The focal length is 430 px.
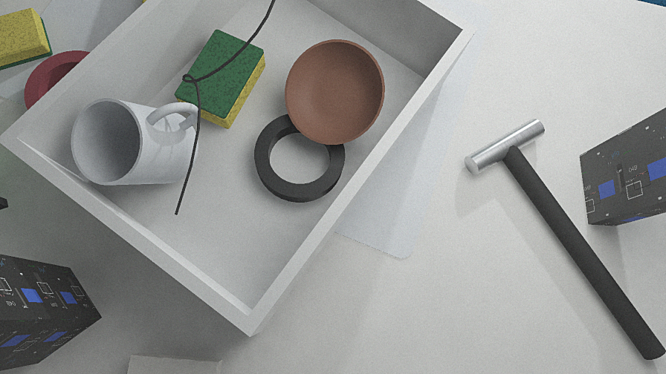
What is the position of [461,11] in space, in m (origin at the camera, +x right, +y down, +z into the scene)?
(0.188, -0.257, 0.629)

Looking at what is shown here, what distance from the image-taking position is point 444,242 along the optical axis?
53.1 cm

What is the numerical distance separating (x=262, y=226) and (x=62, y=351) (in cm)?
25.0

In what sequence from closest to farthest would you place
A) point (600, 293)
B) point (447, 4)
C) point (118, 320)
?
point (118, 320), point (600, 293), point (447, 4)

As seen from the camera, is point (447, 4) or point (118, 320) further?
point (447, 4)

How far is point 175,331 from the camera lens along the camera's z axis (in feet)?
1.571

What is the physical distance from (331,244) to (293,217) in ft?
0.184

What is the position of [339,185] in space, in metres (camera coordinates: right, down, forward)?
(0.008, -0.002, 0.537)

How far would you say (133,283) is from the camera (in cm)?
48.9

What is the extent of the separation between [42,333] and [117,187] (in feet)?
0.592

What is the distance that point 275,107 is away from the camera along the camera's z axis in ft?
1.837

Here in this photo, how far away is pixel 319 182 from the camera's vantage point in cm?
51.1

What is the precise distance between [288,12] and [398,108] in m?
0.207

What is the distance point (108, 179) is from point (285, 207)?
19.4 centimetres

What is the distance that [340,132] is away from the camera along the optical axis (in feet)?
1.704

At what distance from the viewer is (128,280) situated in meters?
0.490

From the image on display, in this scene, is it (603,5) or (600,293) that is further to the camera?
(603,5)

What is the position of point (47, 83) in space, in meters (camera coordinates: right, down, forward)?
(-0.354, -0.128, 0.533)

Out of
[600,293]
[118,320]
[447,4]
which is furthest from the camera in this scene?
[447,4]

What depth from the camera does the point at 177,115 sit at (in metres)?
0.494

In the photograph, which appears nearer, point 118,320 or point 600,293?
point 118,320

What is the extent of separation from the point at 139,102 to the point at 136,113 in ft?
0.420

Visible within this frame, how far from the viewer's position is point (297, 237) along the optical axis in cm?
51.5
